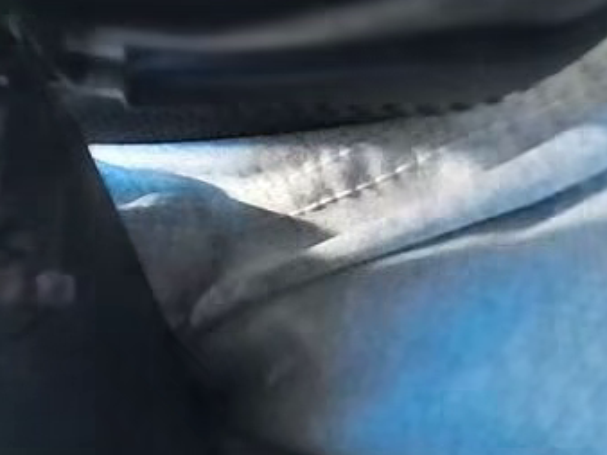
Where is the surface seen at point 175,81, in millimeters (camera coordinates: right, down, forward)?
(-13, -15, 58)

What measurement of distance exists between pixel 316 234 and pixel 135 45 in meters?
0.045

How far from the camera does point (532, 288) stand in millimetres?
72

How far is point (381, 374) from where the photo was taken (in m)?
0.071

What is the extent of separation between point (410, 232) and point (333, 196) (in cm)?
2.1

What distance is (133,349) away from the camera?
59mm

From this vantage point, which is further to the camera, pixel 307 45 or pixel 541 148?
pixel 541 148

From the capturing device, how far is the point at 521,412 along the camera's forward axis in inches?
2.49

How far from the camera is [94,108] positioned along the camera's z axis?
61 mm

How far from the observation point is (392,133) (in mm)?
101

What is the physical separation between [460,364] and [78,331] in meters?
0.046

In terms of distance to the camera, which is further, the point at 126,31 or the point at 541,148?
the point at 541,148

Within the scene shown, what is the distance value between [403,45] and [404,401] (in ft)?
0.132

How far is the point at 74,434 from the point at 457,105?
0.185 feet

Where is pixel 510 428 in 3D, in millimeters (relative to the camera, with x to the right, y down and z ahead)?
(23, 23, 63)

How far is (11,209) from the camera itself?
0.047 m

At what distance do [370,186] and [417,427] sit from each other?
4.2cm

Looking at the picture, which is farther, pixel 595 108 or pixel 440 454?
pixel 595 108

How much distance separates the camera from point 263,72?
0.213 feet

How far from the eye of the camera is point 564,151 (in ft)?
0.280

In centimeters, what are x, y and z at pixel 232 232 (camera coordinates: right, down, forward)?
(-1.1, 0.1, 8.5)
